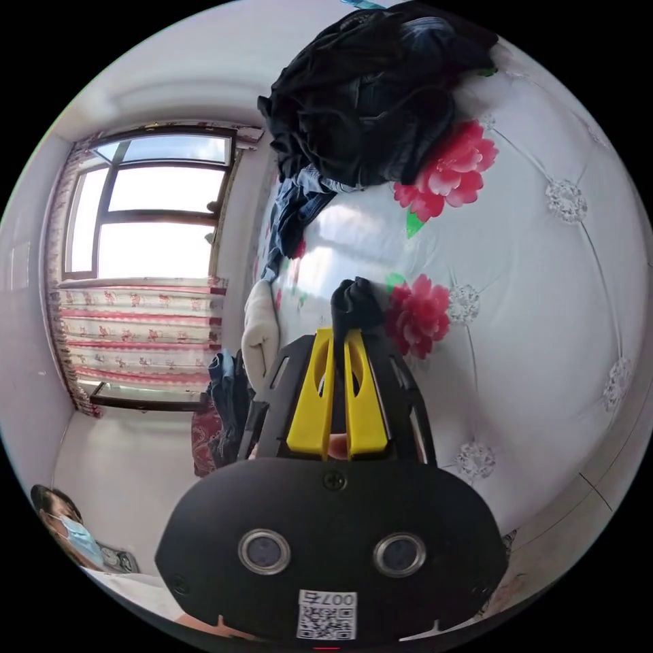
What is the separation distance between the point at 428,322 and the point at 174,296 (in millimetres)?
2208

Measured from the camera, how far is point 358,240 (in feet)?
0.913

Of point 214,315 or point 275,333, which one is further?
point 214,315

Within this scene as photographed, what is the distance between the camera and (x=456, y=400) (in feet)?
0.448

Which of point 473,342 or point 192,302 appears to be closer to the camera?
point 473,342

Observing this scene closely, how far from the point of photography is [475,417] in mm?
117

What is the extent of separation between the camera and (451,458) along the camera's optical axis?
0.126 m

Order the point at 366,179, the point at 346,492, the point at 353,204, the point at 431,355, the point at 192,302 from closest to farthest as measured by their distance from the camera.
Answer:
the point at 346,492
the point at 431,355
the point at 366,179
the point at 353,204
the point at 192,302

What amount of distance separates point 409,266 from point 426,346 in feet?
0.293

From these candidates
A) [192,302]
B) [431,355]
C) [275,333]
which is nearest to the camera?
[431,355]

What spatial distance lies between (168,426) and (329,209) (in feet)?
8.854

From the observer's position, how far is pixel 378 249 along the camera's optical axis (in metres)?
0.239

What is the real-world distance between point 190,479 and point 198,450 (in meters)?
0.483

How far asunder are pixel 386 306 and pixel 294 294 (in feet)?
1.175

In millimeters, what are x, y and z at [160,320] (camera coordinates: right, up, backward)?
(-1795, 127, -1564)

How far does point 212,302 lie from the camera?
1.736m

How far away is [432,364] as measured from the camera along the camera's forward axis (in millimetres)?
164

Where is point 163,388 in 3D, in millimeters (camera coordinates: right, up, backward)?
(-1913, -642, -1666)

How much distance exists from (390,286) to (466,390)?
0.472 feet

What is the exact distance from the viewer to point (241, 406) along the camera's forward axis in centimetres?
73.5

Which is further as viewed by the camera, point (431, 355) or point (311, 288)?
point (311, 288)

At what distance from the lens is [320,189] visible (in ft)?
1.113

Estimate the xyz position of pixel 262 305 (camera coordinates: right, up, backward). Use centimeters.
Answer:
(-24.9, 10.1, -68.8)
